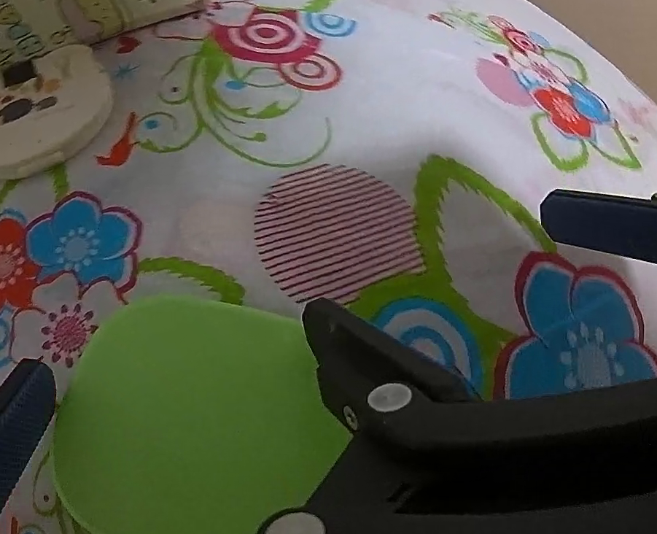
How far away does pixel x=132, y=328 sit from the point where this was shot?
114 mm
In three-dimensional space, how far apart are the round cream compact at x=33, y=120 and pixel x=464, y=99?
195 mm
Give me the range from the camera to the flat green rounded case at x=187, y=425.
102 mm
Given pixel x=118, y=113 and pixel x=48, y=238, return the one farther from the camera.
pixel x=118, y=113
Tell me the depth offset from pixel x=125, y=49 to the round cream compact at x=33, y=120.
-44 mm
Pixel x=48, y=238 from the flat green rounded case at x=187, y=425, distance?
83 mm
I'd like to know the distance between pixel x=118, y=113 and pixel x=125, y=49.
53 mm
